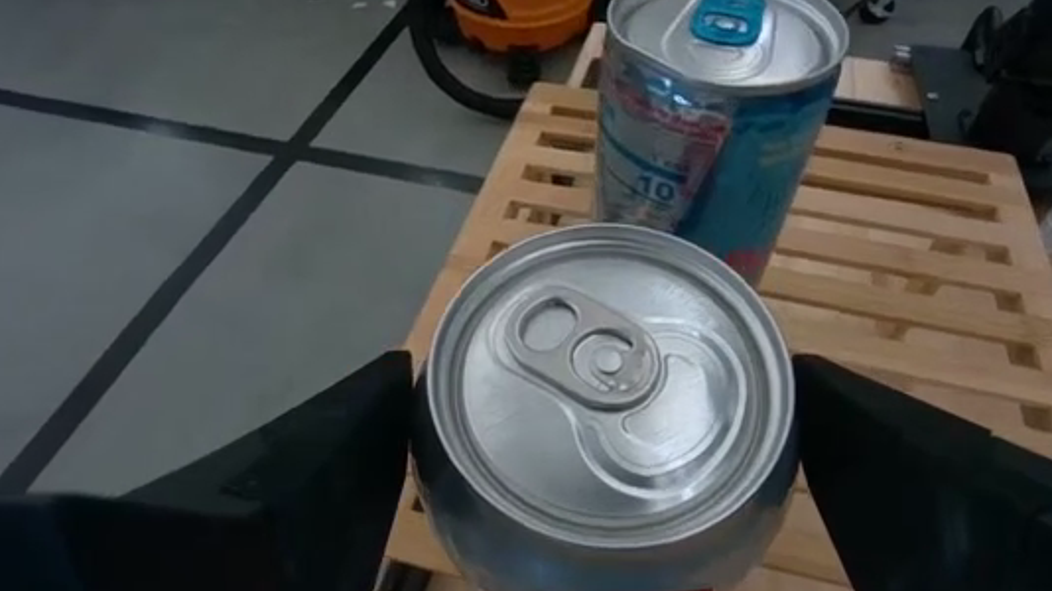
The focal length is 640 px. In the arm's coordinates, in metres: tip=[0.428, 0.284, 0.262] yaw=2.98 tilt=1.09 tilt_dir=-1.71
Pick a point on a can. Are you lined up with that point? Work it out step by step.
Can: at (605, 412)
Where the gripper would land, going straight down: (618, 391)
Gap right in the image ~ -0.003 m
Gap up in the image ~ -0.011 m
Image right, in the arm's axes = (cos(yaw), sin(yaw)) = (cos(2.98), sin(2.98)) = (-0.987, 0.161)
Image up, in the arm's axes = (-sin(yaw), cos(yaw)) = (-0.161, -0.987)
Move = gap right * image right + gap up * image up = -0.003 * (-0.987, 0.161) + (-0.011) * (-0.161, -0.987) = (0.005, 0.010) m
Target = tip + move = (0.428, 0.284) + (0.005, 0.010) = (0.433, 0.294) m
Distance to move = sqrt(0.005**2 + 0.010**2) = 0.011 m
Lined up (within 0.02 m)? 0.011 < 0.02, so yes
